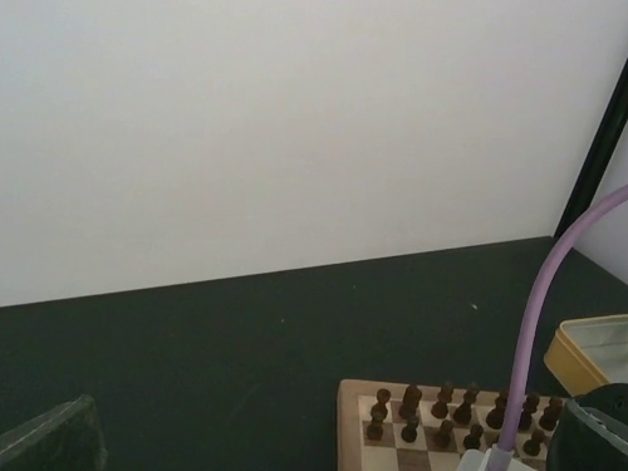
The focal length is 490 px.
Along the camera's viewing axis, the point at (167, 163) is 627 mm out.
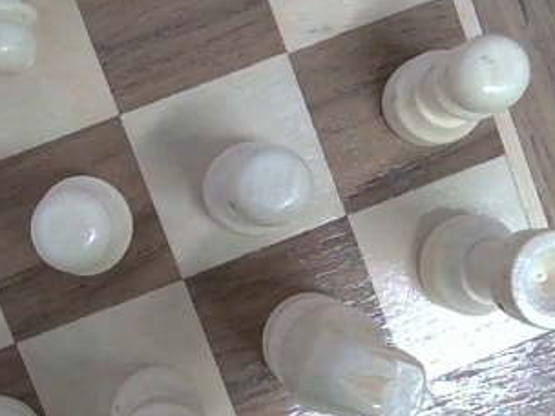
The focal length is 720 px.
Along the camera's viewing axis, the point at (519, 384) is 133 mm out.
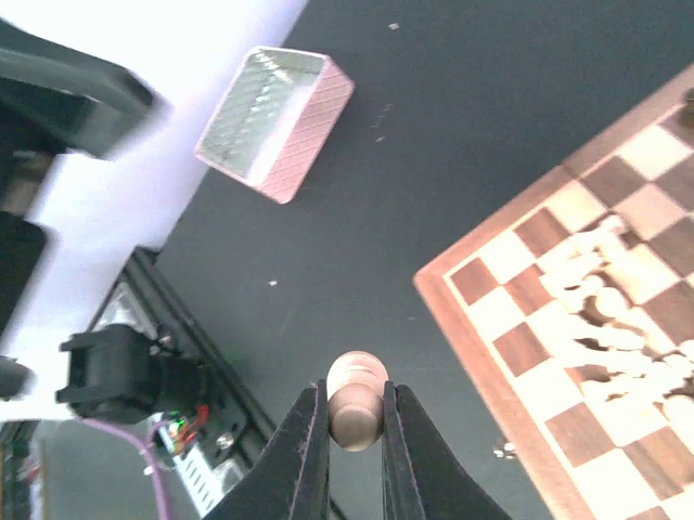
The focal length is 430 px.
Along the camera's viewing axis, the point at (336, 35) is 562 mm out.
